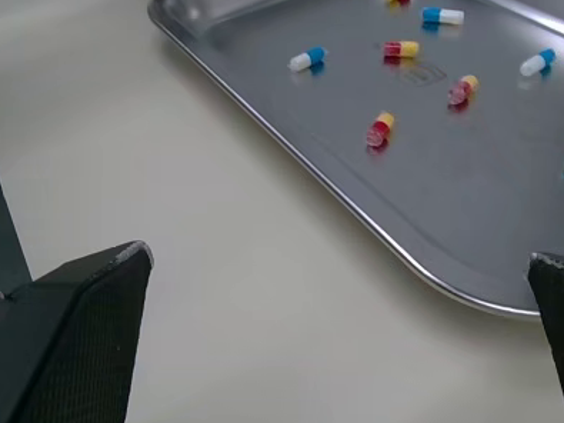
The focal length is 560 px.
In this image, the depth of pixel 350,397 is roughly 16.2cm.
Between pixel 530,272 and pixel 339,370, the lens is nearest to pixel 530,272.
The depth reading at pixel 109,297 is 8.3cm.
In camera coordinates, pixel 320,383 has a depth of 16.6cm.
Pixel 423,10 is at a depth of 32.6cm.
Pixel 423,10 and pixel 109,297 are 29.7cm apart.
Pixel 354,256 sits 20.2cm from the camera.
